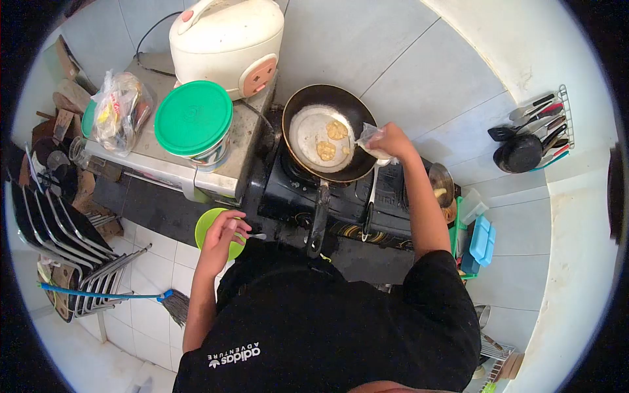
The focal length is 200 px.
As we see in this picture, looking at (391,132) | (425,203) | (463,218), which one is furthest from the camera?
(463,218)

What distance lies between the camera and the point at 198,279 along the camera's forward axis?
1.070 feet

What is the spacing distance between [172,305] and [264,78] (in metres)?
1.613

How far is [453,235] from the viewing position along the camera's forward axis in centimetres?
81.8

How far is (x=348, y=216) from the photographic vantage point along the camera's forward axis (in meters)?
0.626

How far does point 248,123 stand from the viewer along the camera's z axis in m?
0.387

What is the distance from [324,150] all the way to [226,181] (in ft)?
0.986

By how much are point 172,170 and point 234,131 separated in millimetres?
152

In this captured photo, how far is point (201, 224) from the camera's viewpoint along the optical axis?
0.505 m

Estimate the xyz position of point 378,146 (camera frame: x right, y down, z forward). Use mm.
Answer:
(153, -118, 475)

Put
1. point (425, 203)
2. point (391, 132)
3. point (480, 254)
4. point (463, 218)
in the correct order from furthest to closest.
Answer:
point (463, 218) > point (480, 254) > point (391, 132) > point (425, 203)

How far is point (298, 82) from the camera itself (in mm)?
581

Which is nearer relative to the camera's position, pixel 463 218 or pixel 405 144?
pixel 405 144

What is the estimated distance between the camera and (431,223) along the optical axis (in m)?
0.368

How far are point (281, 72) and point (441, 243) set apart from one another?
25.56 inches

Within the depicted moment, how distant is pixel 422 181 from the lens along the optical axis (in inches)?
15.04

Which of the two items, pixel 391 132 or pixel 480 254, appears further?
pixel 480 254

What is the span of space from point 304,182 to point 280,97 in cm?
34.7

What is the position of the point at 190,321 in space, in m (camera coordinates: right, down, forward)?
(-0.259, 0.262, 0.291)

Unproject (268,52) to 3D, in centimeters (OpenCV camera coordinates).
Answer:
(-8.0, -23.8, 27.0)

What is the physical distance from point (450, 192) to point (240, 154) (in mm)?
758

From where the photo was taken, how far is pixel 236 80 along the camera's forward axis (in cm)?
28.0
